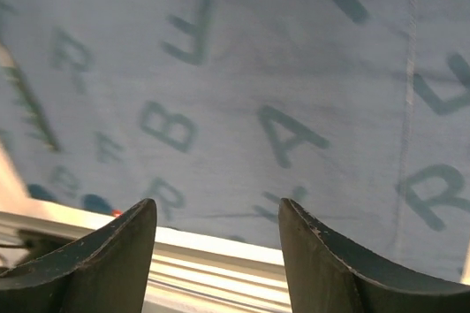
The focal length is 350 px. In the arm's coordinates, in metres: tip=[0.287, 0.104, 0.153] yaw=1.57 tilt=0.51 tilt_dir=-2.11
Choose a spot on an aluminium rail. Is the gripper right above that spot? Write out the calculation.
Aluminium rail: pixel (208, 268)
Where the gripper would land: (300, 83)
Gap right in the image ≈ -0.087 m
Gap up in the image ≈ -0.285 m
Image right, in the arm's axes = (cos(yaw), sin(yaw)) = (cos(1.57), sin(1.57)) = (0.001, 1.000)
Image up, in the arm's axes = (-sin(yaw), cos(yaw)) = (-1.000, 0.001)
Move = gap right × image right + gap up × image up = -0.087 × (0.001, 1.000) + (-0.285) × (-1.000, 0.001) = (0.285, -0.087) m
Target = tip + move = (0.287, 0.104) + (0.285, -0.087) = (0.572, 0.017) m
Distance to move = √(0.285² + (-0.087)²) = 0.298 m
Lined up (within 0.02 m)? 0.298 ≥ 0.02, so no
